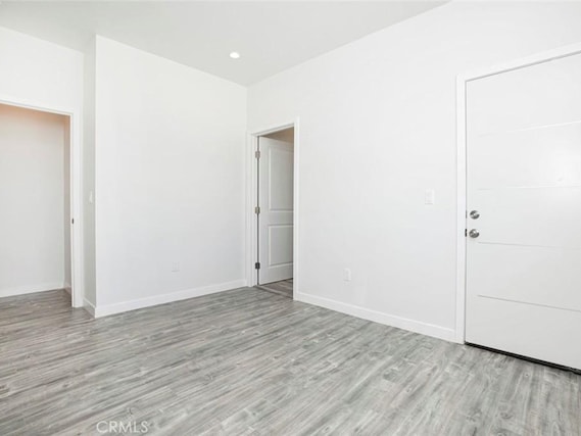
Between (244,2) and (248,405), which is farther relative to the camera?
(244,2)

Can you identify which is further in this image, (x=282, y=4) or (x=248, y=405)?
(x=282, y=4)

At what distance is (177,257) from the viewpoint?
149 inches

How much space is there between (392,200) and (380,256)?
551 millimetres

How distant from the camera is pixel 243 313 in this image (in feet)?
10.7

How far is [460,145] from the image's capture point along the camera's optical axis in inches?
96.1

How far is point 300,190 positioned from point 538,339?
2.55 meters

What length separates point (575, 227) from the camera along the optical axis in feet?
6.52

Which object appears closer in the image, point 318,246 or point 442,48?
point 442,48

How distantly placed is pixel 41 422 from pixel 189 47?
331 cm

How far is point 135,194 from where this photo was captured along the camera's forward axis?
3.45 meters

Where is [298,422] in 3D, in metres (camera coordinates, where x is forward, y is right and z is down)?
(1.58, 0.04, 1.04)

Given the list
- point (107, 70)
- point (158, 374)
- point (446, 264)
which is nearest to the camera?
point (158, 374)

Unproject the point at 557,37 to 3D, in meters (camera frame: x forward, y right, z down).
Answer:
(2.03, 1.80, -1.22)

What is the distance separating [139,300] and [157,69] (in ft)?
8.47

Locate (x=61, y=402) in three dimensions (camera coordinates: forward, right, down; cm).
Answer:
(178, -126, 102)

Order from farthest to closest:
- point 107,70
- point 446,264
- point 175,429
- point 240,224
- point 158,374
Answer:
1. point 240,224
2. point 107,70
3. point 446,264
4. point 158,374
5. point 175,429

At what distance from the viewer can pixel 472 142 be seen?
2.41 m

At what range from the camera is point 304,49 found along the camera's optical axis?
10.9 feet

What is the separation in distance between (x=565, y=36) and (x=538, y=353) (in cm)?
216

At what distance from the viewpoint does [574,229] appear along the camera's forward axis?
1.99 m

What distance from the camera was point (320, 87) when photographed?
347 cm

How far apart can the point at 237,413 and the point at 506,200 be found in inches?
90.5
